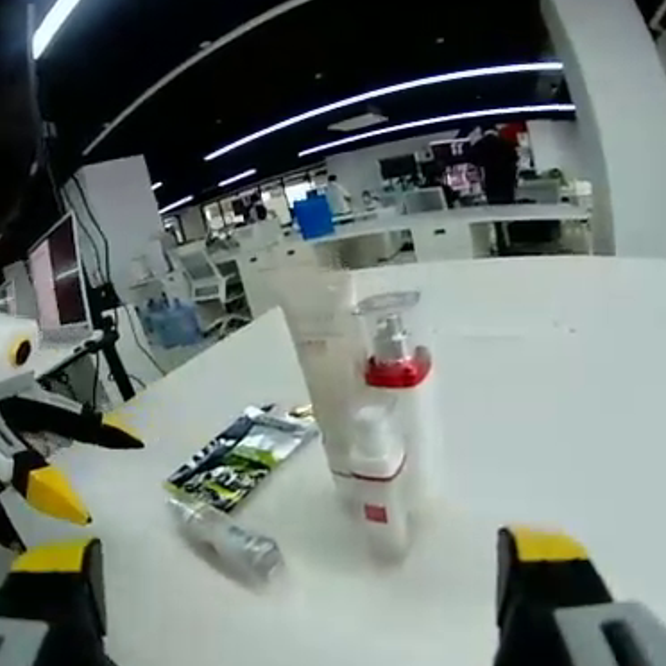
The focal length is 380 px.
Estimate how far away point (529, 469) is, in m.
0.264
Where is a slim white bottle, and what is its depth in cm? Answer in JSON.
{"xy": [378, 455], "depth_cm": 20.0}
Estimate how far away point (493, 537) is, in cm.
22.0
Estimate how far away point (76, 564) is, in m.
0.078
